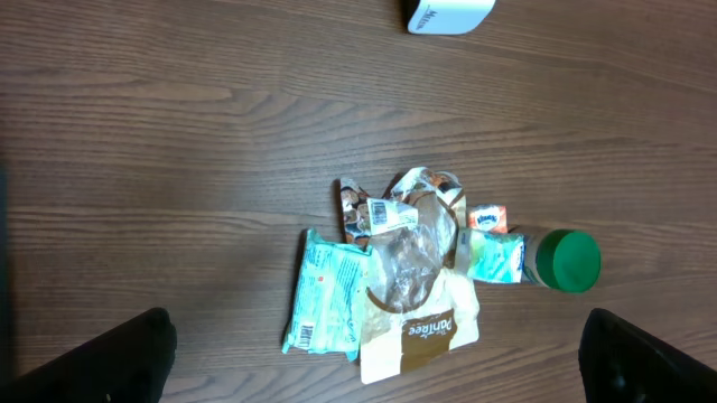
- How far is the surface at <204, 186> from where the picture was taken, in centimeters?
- Approximately 35.3 centimeters
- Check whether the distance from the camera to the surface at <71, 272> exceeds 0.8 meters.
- No
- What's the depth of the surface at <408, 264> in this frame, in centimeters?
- Approximately 38.4 centimeters
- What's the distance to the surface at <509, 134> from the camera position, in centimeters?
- Approximately 45.5 centimeters
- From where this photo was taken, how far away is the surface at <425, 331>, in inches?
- Approximately 15.2 inches
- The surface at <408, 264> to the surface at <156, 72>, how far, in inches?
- Approximately 12.3 inches
